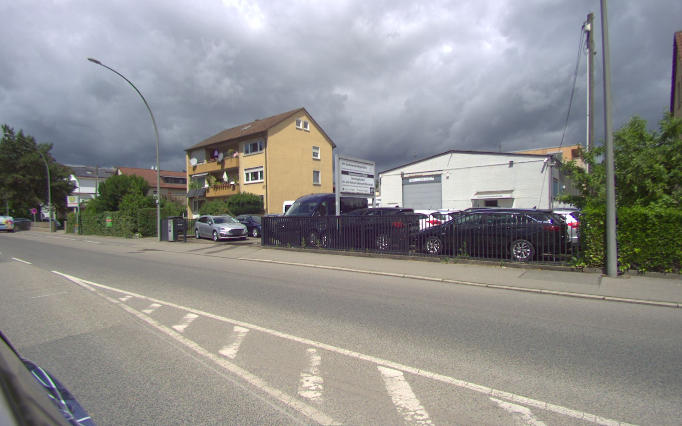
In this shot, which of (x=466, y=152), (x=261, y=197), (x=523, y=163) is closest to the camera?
(x=523, y=163)

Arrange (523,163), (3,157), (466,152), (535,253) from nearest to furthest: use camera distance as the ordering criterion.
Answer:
1. (535,253)
2. (523,163)
3. (466,152)
4. (3,157)

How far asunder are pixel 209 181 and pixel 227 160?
4.04 metres

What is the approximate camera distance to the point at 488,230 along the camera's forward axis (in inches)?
410

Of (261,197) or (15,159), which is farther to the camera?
(15,159)

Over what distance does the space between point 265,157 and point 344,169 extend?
69.0 feet

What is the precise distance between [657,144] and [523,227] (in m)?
3.52

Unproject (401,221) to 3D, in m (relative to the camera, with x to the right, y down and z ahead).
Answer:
(2.12, 0.30, 11.39)

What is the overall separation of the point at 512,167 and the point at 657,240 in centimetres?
2237

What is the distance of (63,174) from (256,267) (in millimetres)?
57785

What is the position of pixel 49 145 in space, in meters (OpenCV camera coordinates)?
(-38.21, -8.68, 47.26)

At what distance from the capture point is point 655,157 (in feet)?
24.7

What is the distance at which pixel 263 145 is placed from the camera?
34035mm

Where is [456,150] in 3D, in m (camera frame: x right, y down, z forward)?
(10.57, -5.24, 31.09)

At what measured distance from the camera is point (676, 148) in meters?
7.81

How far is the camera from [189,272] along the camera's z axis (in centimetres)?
987

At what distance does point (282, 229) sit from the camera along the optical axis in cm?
1606

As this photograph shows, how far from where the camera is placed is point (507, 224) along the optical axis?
9.41 metres

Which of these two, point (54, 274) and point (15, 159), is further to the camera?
point (15, 159)

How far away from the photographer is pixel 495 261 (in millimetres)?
9870

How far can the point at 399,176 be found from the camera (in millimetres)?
34679

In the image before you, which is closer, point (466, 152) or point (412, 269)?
point (412, 269)

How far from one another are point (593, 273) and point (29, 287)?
12.6 m
